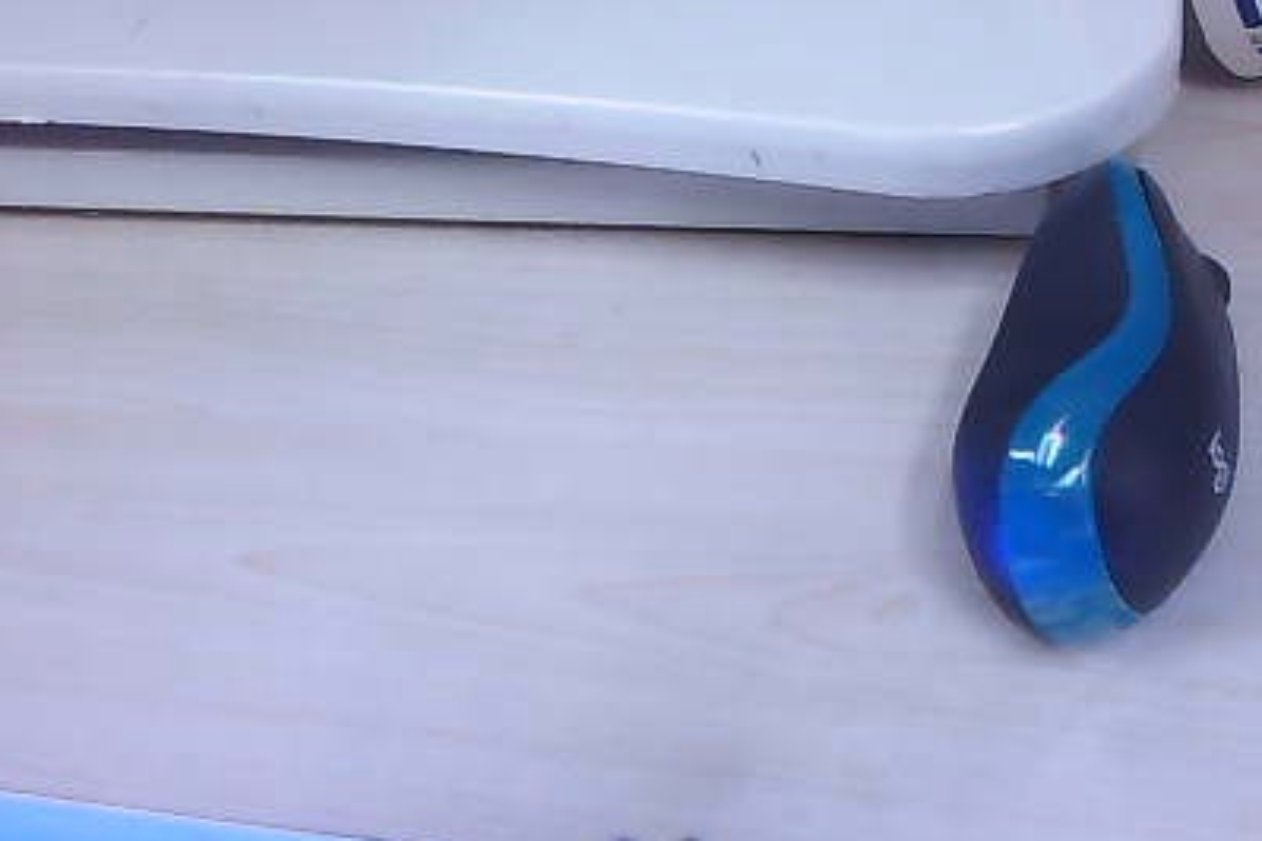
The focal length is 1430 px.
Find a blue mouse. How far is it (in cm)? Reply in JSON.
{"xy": [1092, 456], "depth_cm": 23.3}
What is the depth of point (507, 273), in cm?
37.1
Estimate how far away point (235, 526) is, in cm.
31.3
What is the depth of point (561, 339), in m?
0.349
